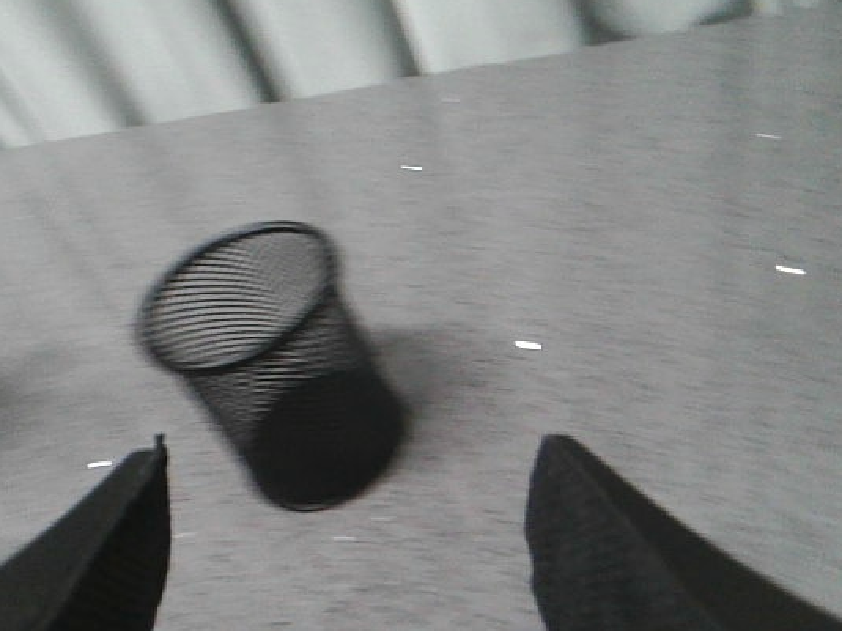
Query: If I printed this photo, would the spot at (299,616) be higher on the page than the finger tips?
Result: no
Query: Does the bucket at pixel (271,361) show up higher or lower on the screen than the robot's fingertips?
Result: higher
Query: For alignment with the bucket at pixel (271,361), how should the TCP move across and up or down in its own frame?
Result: 0.03 meters left and 0.05 meters down
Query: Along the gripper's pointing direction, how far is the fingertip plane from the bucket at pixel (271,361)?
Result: approximately 0.16 meters
